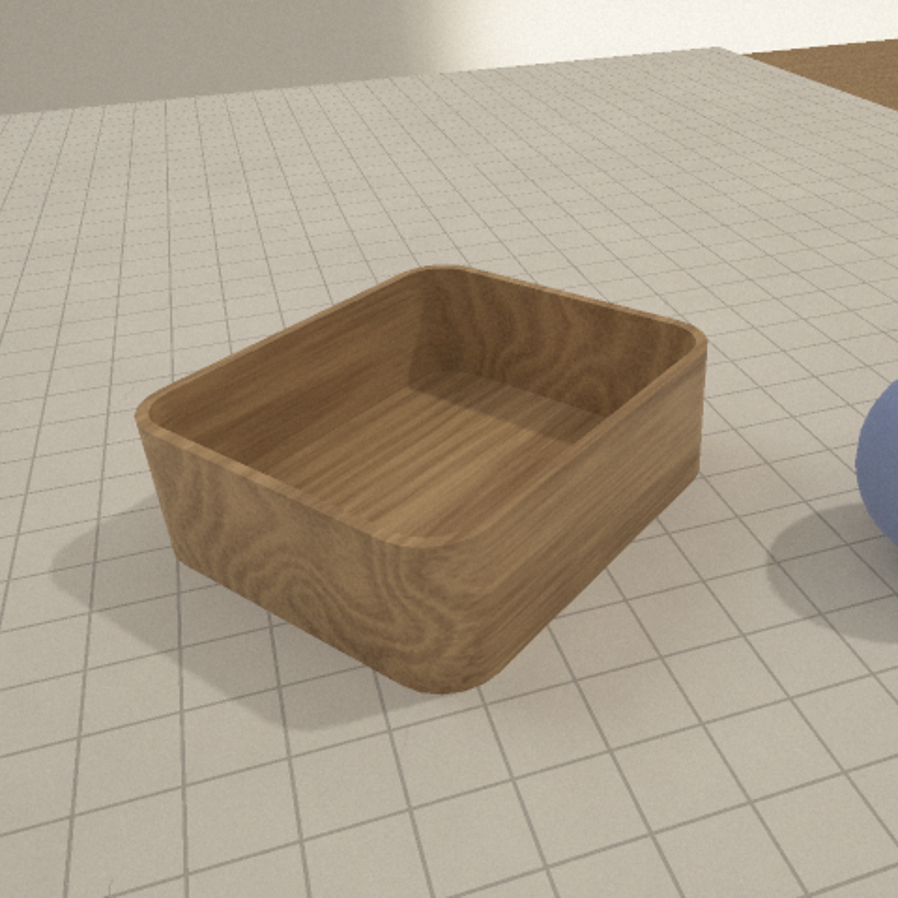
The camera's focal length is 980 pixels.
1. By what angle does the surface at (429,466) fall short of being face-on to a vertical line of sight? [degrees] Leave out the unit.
0
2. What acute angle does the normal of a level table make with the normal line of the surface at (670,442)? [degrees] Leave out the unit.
90
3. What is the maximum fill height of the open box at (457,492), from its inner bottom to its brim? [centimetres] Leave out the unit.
4
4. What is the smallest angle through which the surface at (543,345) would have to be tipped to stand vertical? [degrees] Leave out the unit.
0
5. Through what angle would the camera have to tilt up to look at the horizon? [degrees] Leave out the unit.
32
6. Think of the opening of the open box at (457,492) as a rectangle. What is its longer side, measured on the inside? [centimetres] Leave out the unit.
12
